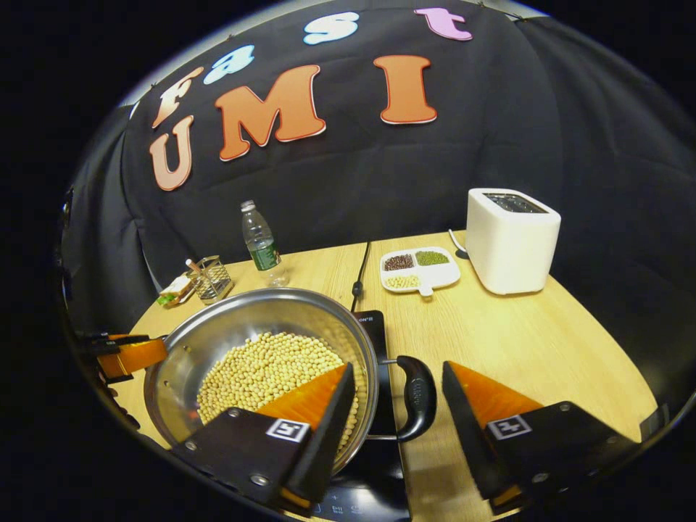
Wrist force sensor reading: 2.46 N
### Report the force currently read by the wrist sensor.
2.46 N

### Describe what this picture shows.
A two-fingered gripper reaches over a wooden table holding a metal pot of yellow beans on a black cooktop, with a bottle, a divided white dish and a white appliance behind it, in front of a black curtain with colourful letters.

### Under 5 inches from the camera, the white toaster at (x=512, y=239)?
no

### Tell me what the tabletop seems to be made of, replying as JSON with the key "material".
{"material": "wood"}

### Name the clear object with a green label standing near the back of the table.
a plastic bottle

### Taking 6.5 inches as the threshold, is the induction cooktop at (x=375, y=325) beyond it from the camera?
yes

